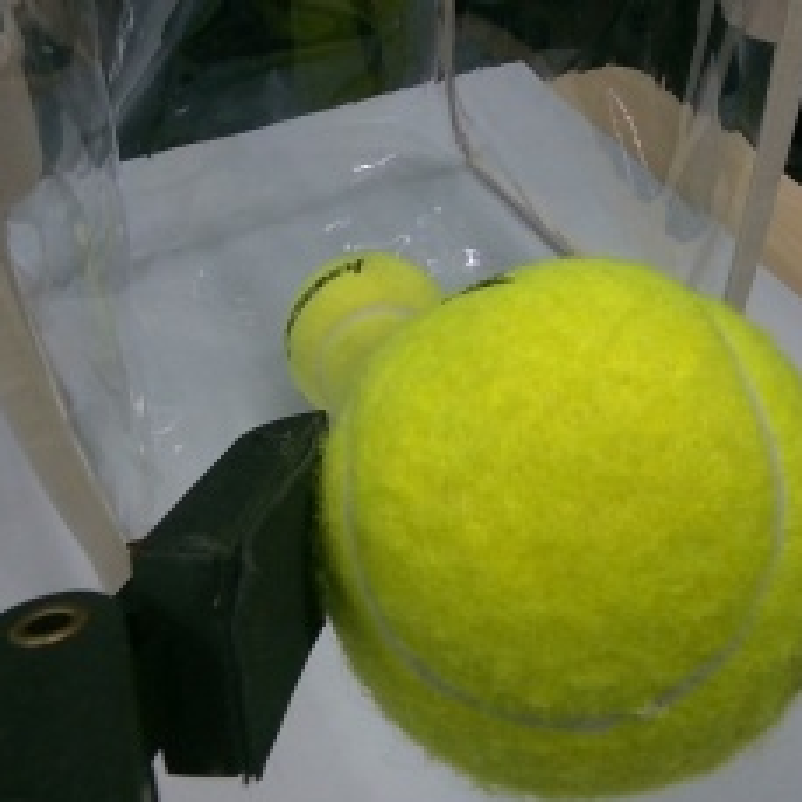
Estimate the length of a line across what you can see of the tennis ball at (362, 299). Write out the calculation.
Physical size: about 5.8 cm
Edge pixels: (291, 372), (402, 260)
Apparent size = sqrt((402 - 291)^2 + (372 - 260)^2) = 158 px
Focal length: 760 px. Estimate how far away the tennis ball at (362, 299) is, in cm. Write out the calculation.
Distance = focal length * physical size / apparent size = 760 * 5.8 / 158 = 27.9 cm
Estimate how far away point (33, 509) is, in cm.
28.1
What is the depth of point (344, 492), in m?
0.070
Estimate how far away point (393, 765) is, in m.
0.232
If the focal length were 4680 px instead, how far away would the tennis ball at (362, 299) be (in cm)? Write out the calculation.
Distance = focal length * physical size / apparent size = 4680 * 5.8 / 158 = 171.8 cm
